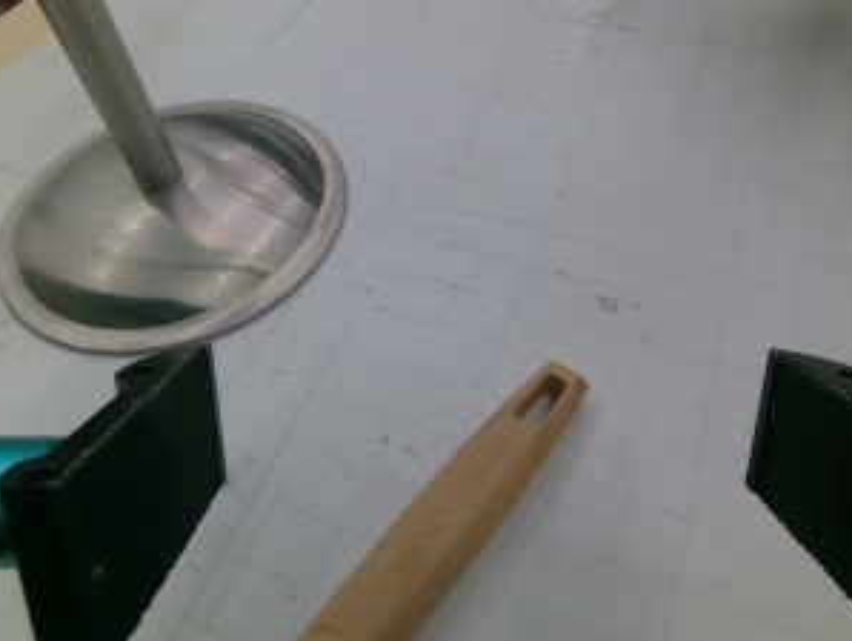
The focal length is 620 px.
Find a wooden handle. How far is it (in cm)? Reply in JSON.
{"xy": [367, 622], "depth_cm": 15.3}
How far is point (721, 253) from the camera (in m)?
0.239
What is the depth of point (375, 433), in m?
0.202
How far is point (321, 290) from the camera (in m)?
0.237
